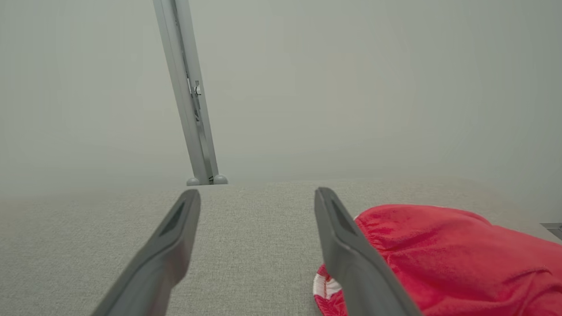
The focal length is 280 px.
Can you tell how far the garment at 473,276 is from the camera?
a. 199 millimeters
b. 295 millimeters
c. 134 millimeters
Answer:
a
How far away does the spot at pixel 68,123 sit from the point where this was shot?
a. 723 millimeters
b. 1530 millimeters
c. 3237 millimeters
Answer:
a
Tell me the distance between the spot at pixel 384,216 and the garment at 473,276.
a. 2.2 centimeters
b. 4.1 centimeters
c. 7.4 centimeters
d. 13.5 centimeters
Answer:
c
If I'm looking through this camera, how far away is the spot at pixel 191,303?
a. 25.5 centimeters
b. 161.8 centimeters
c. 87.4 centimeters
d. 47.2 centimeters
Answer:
a
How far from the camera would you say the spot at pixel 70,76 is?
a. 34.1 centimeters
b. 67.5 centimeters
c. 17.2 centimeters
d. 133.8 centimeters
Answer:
b
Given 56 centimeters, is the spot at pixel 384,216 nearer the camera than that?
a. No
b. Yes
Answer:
b
